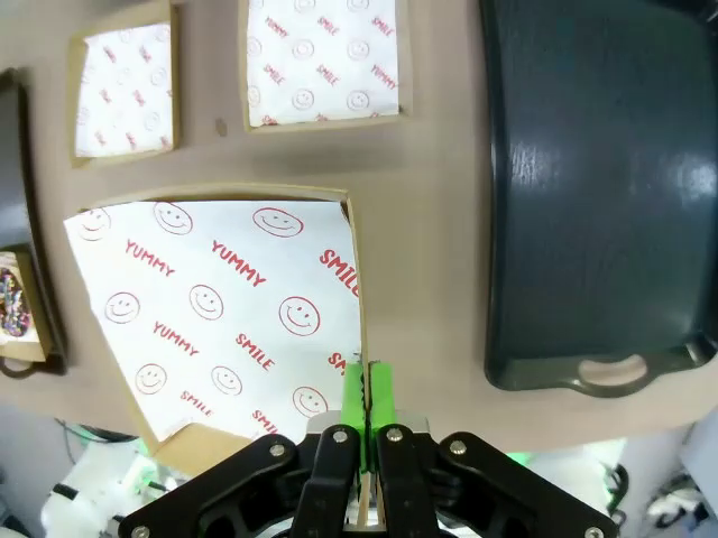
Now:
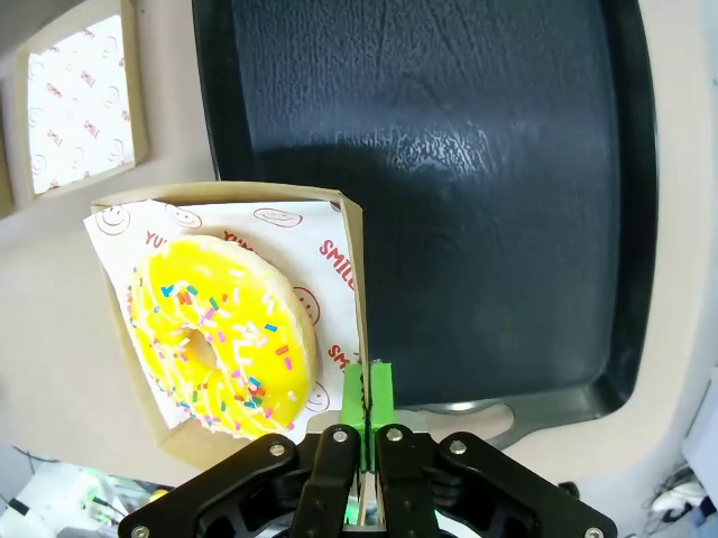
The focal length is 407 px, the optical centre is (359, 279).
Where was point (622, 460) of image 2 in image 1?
[696, 412]
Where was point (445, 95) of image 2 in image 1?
[638, 119]
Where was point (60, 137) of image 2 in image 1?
[281, 74]
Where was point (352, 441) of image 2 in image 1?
on the gripper
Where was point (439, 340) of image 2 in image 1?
[610, 299]
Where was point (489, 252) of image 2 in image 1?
[650, 234]
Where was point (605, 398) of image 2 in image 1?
[703, 350]
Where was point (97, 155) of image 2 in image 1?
[333, 101]
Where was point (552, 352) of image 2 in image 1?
[673, 314]
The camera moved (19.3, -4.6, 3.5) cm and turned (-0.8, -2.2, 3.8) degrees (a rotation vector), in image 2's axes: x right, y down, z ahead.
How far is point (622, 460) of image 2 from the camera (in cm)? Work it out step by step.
Match in image 1: (696, 412)
Lens distortion: too large to triangulate
Depth by eye: about 32.5 cm
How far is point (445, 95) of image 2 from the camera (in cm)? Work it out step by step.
Match in image 1: (638, 119)
Lens distortion: too large to triangulate
Depth by eye: about 23.3 cm
